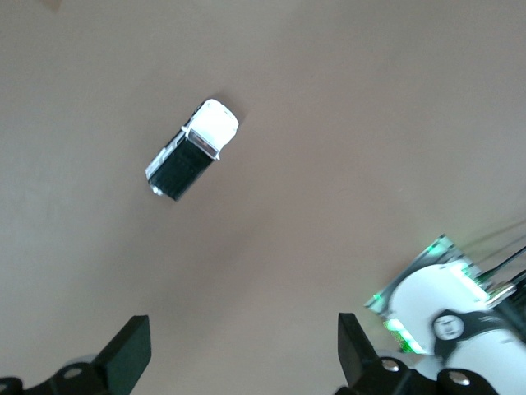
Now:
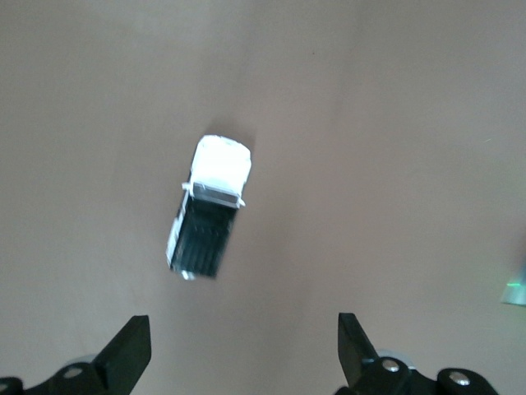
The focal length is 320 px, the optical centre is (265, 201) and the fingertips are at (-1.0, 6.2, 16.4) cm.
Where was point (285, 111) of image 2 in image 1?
[275, 107]
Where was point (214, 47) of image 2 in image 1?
[245, 38]
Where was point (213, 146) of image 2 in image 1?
[214, 109]
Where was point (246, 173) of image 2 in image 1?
[229, 138]
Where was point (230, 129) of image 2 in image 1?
[231, 102]
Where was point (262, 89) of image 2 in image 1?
[266, 84]
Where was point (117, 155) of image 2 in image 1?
[141, 82]
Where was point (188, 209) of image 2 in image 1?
[179, 145]
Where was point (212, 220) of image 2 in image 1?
[193, 160]
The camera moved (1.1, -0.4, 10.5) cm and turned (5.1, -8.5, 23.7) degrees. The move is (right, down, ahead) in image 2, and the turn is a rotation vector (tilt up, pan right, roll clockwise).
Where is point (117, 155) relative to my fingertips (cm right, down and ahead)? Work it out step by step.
In image 1: (141, 82)
Lens distortion: small
Corrected for the turn = (141, 82) rotated by (-5.1, 8.5, -23.7) degrees = (165, 164)
Disparity in x = 165 - 117 = 48 px
Pixels from centre = 165 - 265 = -100 px
Depth = (focal length · move right - pixels from centre · move ahead) / disparity = (320 · 1.1 - (-100) · 10.5) / 48 = (352 - (-1050)) / 48 = 1402 / 48 = 29.2 cm
Right of the camera = (x - centre x) · depth / focal length = (117 - 265) · 29.2 / 320 = -13.5 cm
Down from the camera = (y - centre y) · depth / focal length = (155 - 201) · 29.2 / 320 = -4.2 cm
Offset = (right, down, depth) - fingertips = (-13.5, -4.2, 29.2) - (-1.0, 6.2, 16.4) = (-12.5, -10.4, 12.8) cm
If I closed now, would that point be between the fingertips? no
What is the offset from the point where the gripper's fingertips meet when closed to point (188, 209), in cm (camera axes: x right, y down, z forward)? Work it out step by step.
In image 1: (179, 145)
Lens distortion: small
Corrected for the turn = (179, 145) rotated by (-5.1, 8.5, -23.7) degrees = (219, 203)
Disparity in x = 219 - 188 = 31 px
Pixels from centre = 219 - 265 = -46 px
Depth = (focal length · move right - pixels from centre · move ahead) / disparity = (320 · 1.1 - (-46) · 10.5) / 31 = (352 - (-483)) / 31 = 835 / 31 = 26.9 cm
Right of the camera = (x - centre x) · depth / focal length = (188 - 265) · 26.9 / 320 = -6.5 cm
Down from the camera = (y - centre y) · depth / focal length = (209 - 201) · 26.9 / 320 = 0.7 cm
Offset = (right, down, depth) - fingertips = (-6.5, 0.7, 26.9) - (-1.0, 6.2, 16.4) = (-5.5, -5.5, 10.5) cm
If I closed now, would that point be between the fingertips? no
